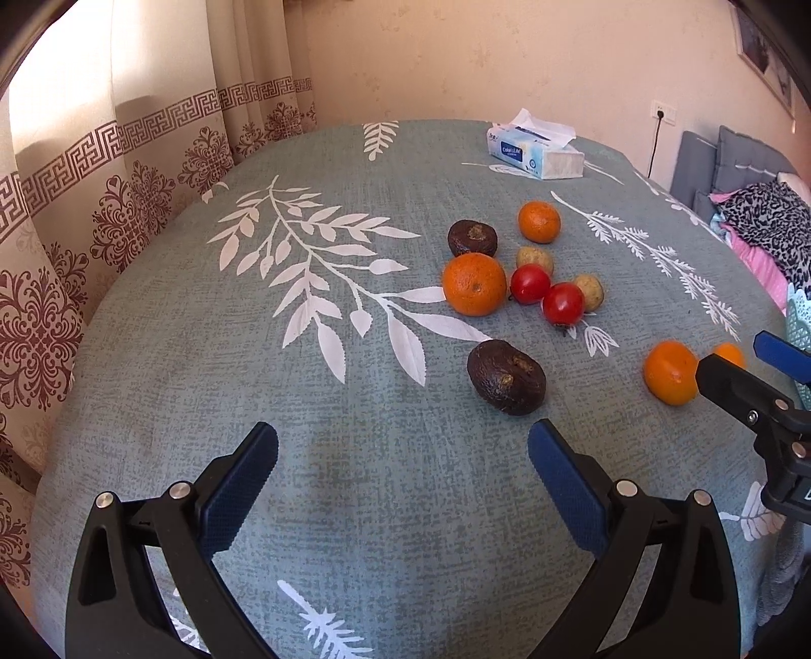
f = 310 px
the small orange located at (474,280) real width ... 4 centimetres
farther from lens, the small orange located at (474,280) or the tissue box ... the tissue box
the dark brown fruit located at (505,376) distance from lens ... 13 centimetres
